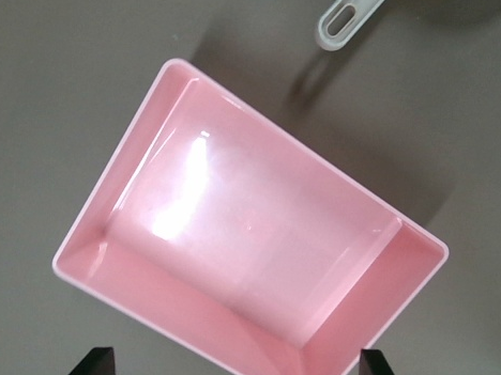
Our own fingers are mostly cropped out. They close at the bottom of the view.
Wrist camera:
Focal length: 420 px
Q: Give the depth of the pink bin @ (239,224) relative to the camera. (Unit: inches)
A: 19.6 in
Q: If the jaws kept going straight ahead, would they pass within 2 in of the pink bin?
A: yes
